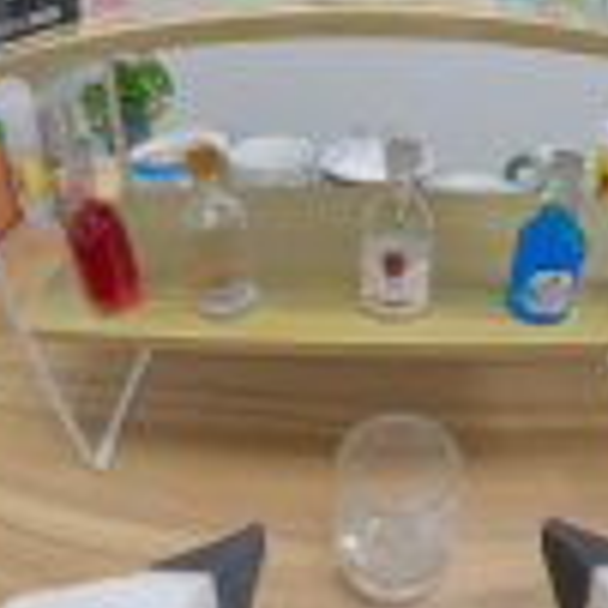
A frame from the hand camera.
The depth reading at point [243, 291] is thirty centimetres.
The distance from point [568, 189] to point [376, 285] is twelve centimetres.
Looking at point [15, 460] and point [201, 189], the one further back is point [15, 460].
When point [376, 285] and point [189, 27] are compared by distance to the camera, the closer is point [189, 27].
